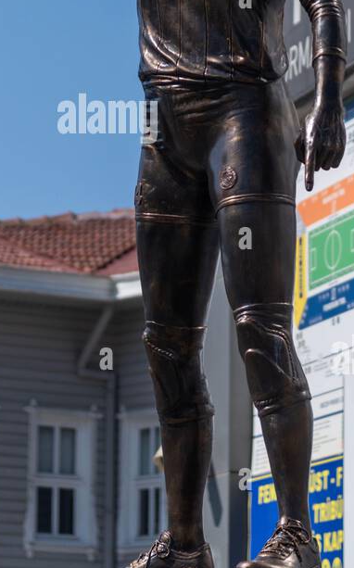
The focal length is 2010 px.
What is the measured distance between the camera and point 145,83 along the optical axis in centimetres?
616

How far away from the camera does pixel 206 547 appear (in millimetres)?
6034

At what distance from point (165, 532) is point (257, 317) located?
73cm

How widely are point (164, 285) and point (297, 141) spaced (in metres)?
0.63

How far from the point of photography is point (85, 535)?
28.6 meters

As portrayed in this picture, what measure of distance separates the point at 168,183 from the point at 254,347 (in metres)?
0.63

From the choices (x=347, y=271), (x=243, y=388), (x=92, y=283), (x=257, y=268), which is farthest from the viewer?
(x=92, y=283)

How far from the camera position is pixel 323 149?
5.75m

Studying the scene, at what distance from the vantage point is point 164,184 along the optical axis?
241 inches

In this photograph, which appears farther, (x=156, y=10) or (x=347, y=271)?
(x=347, y=271)

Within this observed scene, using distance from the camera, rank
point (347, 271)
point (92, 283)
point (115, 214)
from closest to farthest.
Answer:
point (347, 271)
point (92, 283)
point (115, 214)

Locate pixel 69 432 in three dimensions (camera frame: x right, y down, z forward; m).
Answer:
(-1.55, 2.12, 28.93)

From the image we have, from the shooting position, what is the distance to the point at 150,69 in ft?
20.1

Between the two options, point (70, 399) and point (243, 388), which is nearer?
point (243, 388)

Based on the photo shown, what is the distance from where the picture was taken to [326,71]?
19.3ft

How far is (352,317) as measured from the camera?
1519cm

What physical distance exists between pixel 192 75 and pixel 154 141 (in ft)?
0.89

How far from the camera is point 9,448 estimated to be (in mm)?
28268

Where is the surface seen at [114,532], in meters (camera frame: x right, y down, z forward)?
(-0.90, 3.53, 28.85)

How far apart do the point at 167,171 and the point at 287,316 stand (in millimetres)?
590

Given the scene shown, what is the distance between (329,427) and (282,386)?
961cm

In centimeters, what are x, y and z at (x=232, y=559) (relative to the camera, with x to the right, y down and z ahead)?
(47, 237, 1753)
